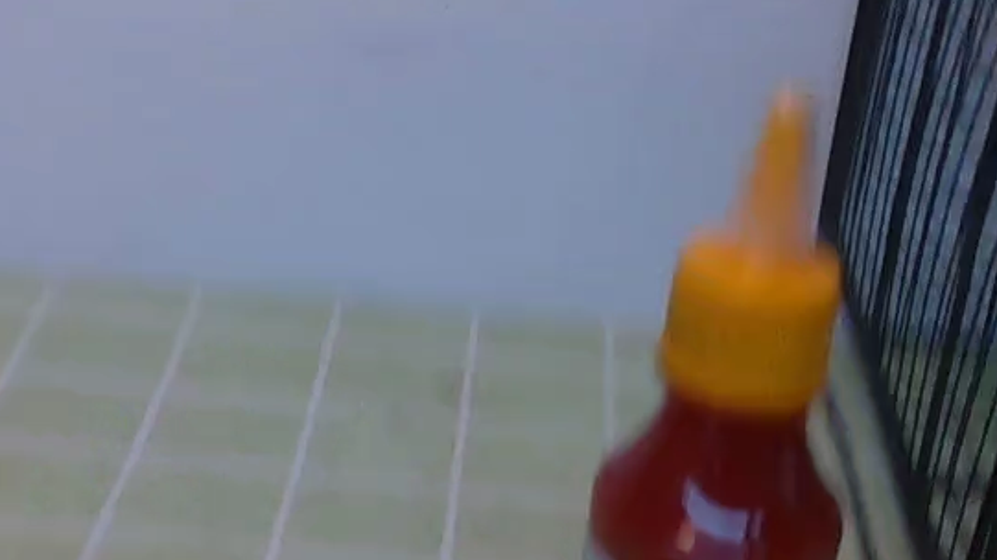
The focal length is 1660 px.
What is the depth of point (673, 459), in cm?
31.6
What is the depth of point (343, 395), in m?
0.541
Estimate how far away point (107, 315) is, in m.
0.563
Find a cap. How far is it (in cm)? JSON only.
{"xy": [754, 291], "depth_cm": 29.8}
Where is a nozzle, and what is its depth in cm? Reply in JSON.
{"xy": [771, 212], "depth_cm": 30.4}
